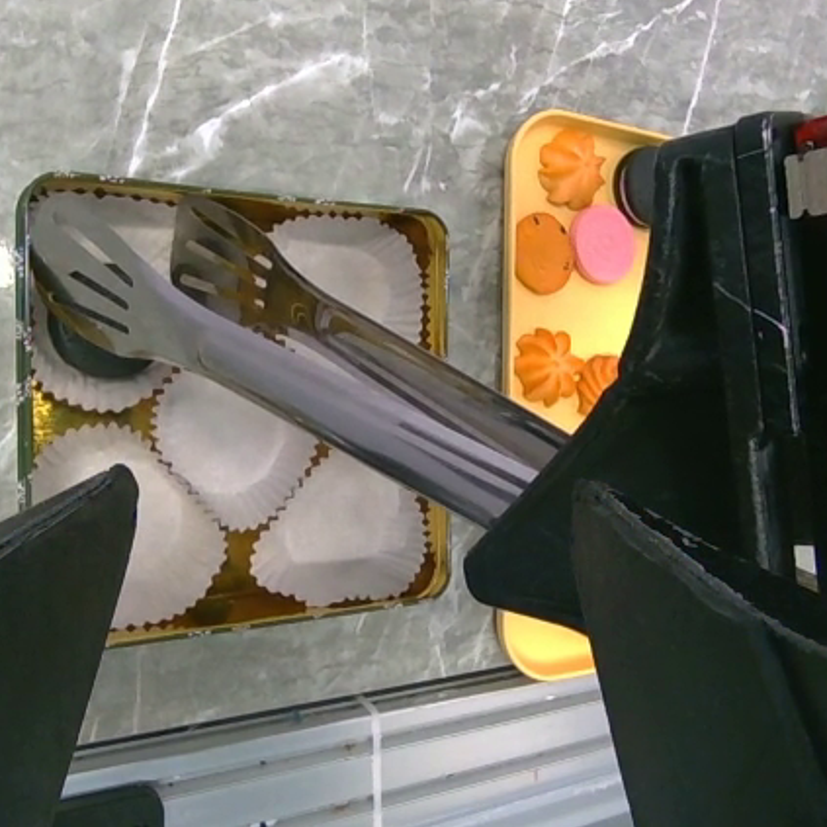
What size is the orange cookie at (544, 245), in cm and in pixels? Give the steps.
True size ≈ 4.3 cm
Edges: (544, 214), (544, 294)
Apparent size = 294 − 214 = 80 px
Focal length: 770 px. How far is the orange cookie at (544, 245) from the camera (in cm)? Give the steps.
Distance = focal length × true size ÷ apparent size = 770 × 4.3 ÷ 80 = 41.4 cm
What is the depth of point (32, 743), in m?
0.107
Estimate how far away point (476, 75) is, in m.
0.402
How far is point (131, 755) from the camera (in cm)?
32.7
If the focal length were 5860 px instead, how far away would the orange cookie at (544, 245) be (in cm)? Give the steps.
Distance = focal length × true size ÷ apparent size = 5860 × 4.3 ÷ 80 = 315.0 cm
